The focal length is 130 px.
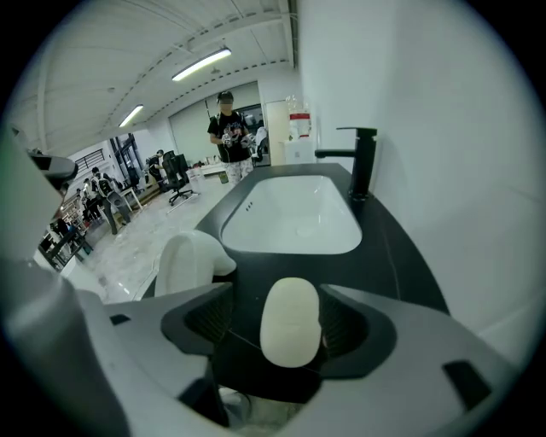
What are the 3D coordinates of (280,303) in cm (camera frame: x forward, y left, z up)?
(11.8, -0.6, -8.6)

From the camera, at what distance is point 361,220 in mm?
236

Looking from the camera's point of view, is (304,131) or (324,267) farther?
(304,131)

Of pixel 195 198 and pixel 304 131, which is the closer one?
pixel 304 131

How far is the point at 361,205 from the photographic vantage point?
278 millimetres

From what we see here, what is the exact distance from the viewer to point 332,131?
0.626 meters

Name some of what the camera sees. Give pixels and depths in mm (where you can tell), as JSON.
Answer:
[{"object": "dish", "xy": [189, 261]}, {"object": "black faucet", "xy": [363, 162], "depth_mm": 258}, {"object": "black counter", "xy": [401, 255]}]

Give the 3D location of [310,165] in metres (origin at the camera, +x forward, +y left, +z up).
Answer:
(0.621, -0.184, 0.281)

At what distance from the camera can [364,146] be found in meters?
0.238

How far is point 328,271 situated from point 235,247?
0.572 feet

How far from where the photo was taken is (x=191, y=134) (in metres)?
3.224

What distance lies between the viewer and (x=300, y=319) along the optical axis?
101 mm

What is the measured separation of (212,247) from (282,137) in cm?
320.4

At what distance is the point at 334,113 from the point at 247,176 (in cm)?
56.7

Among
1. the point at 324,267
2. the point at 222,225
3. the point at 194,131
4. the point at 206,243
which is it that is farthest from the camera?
the point at 194,131

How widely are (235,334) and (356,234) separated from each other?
245 mm

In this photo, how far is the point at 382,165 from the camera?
9.64 inches

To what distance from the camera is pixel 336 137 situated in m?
0.570
